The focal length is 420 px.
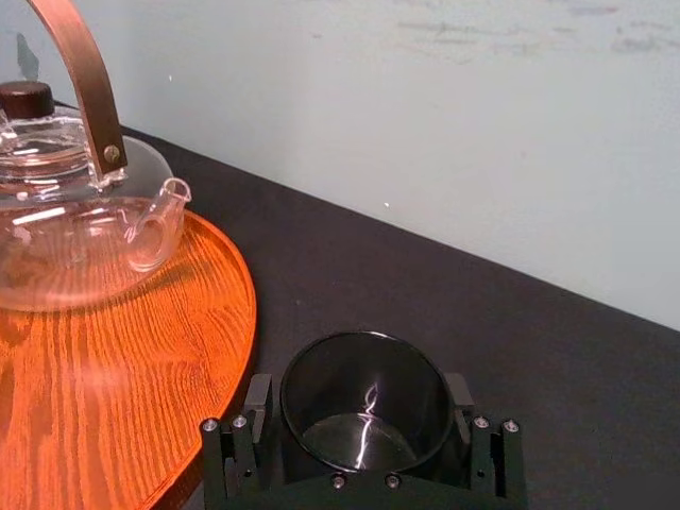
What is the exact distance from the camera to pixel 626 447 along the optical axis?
21.0 cm

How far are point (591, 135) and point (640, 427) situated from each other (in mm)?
180

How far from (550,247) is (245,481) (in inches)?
10.94

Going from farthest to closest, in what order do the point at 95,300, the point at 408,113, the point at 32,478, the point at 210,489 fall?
1. the point at 408,113
2. the point at 95,300
3. the point at 32,478
4. the point at 210,489

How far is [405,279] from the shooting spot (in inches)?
12.44

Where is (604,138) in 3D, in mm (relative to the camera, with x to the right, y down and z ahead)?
(170, -80, 270)

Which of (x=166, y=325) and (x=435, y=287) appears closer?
(x=166, y=325)

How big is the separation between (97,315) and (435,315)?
217 mm

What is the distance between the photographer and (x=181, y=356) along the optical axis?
0.771 ft

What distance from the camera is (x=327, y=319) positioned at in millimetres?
275

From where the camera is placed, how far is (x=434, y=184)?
35.1 cm

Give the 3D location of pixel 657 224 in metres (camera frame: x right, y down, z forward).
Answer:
(0.209, -0.024, 0.275)

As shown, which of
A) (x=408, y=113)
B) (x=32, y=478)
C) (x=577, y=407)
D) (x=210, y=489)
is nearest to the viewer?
(x=210, y=489)

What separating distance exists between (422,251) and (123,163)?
228 millimetres

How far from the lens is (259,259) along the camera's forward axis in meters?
0.326

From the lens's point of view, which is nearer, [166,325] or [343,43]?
[166,325]

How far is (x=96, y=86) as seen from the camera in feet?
0.690

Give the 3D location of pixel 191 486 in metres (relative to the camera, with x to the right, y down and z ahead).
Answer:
(-0.065, 0.097, 0.179)

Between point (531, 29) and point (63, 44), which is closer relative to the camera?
point (63, 44)

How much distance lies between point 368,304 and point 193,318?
11.4 centimetres

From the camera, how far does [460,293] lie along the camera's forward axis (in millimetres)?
305

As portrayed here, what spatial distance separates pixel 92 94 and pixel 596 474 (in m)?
0.310

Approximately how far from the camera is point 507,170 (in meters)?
0.313
